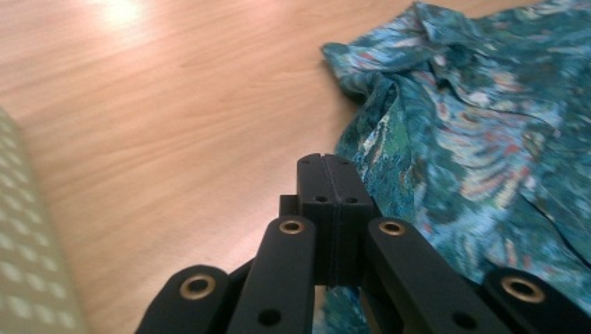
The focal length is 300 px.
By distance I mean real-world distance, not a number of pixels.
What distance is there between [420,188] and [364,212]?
0.431 feet

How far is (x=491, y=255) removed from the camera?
0.178 meters

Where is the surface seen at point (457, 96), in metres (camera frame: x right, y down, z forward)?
(0.132, -0.057, 0.244)

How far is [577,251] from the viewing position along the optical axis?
18.1 cm

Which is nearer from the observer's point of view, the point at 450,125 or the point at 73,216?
the point at 73,216

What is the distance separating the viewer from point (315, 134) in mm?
228

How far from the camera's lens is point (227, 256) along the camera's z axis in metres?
0.174

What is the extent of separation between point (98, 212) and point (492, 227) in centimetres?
24.3

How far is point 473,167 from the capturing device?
0.681 ft

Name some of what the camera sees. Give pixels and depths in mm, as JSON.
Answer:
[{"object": "shirt", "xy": [473, 118], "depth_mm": 233}]

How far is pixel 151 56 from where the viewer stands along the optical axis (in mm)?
266

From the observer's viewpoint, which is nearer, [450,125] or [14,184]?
[14,184]

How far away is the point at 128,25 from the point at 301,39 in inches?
6.56

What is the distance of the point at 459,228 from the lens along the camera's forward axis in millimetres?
182

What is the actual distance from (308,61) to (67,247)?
0.740 ft

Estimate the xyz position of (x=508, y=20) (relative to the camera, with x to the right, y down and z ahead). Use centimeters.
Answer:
(22.9, -15.8, 32.2)

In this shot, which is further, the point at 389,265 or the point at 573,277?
the point at 573,277

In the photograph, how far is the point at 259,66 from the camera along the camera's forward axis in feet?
0.876
